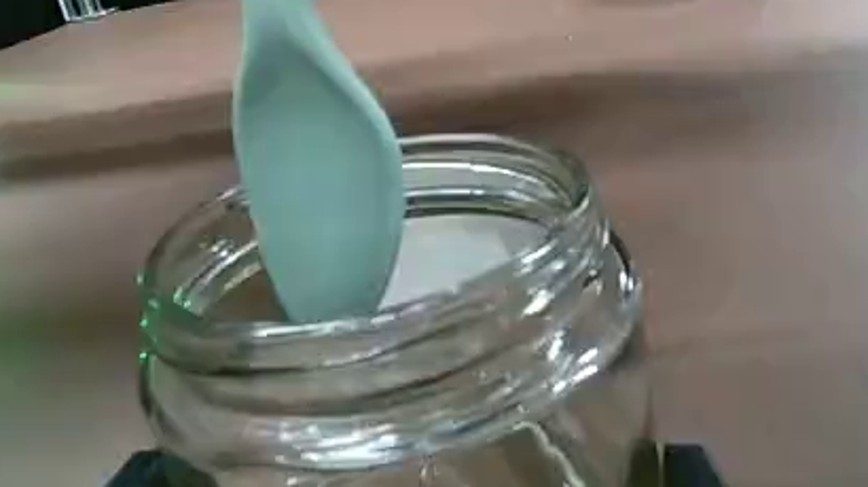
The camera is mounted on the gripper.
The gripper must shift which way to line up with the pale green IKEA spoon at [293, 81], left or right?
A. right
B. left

B. left

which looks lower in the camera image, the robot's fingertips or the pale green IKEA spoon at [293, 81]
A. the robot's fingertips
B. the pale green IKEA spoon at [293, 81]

A. the robot's fingertips

